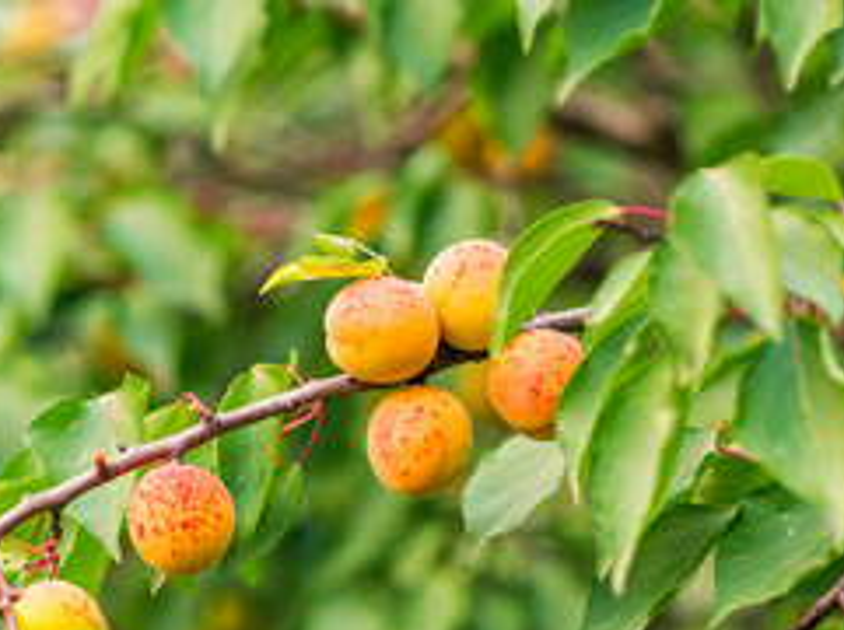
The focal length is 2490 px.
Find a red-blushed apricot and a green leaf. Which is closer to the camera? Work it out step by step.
Red-blushed apricot: at (383, 330), depth ≈ 98.3 cm
Green leaf: at (807, 421), depth ≈ 85.1 cm
Depths: 85.1 < 98.3
Closer to the camera: green leaf
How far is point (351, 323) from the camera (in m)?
0.984
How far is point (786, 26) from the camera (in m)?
1.049
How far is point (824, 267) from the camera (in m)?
0.855
